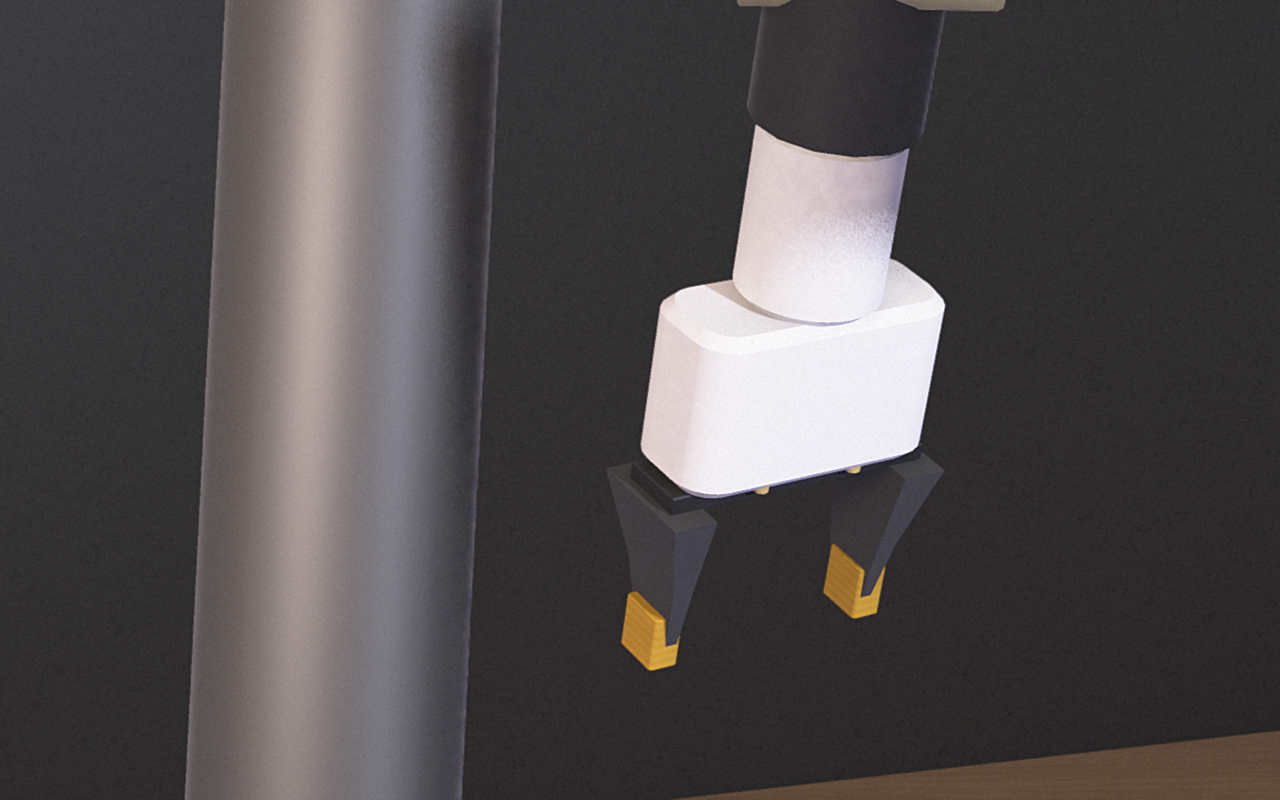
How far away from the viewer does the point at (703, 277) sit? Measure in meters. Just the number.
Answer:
4.3
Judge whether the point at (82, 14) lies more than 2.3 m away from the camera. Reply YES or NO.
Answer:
YES.
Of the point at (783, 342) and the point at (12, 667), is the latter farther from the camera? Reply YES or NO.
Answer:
YES.
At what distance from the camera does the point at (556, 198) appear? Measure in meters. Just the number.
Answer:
4.2
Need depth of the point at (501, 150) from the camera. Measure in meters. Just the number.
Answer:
4.2
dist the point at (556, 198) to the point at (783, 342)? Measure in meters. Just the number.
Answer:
3.3
